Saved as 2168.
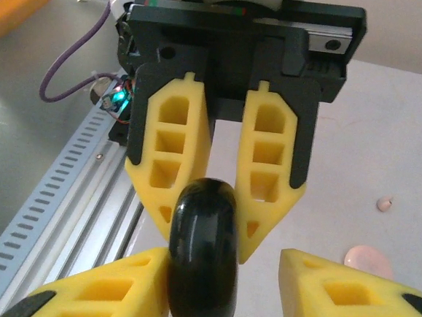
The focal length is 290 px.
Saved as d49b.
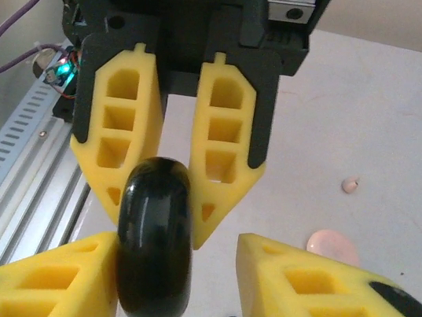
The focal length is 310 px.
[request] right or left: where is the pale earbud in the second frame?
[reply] right
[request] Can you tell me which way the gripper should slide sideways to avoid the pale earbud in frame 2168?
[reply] left
